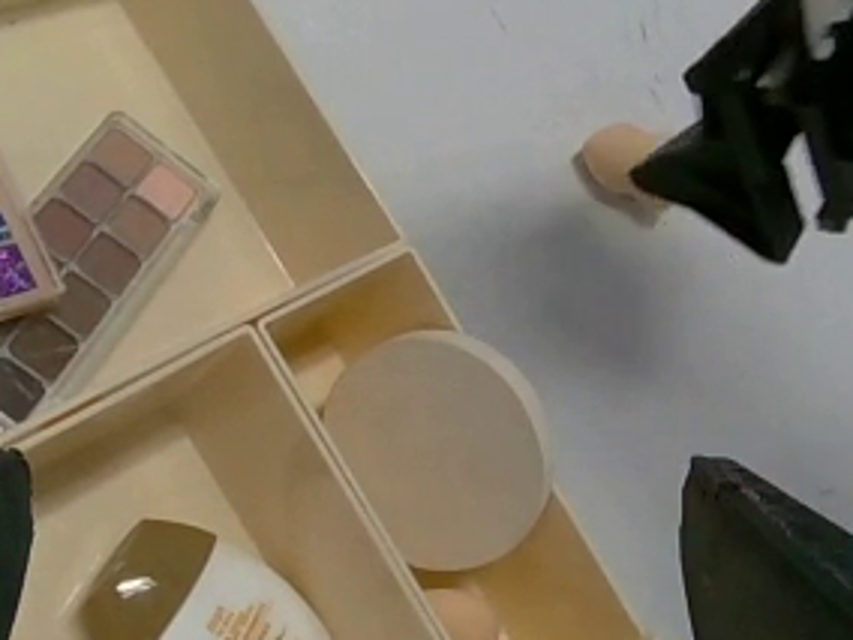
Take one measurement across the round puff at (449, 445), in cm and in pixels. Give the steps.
Real span: about 8.6 cm
Opposite edges: (385, 340), (513, 548)
Span in pixels = sqrt((513 - 385)^2 + (548 - 340)^2) = 244 px
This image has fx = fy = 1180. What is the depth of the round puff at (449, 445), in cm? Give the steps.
Distance = focal length * real span / span in pixels = 1180 * 8.6 / 244 = 41.6 cm
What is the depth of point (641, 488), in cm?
53.6
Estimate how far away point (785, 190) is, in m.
0.437
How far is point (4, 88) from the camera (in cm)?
43.6
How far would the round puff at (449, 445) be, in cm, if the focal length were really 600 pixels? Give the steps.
Distance = focal length * real span / span in pixels = 600 * 8.6 / 244 = 21.1 cm
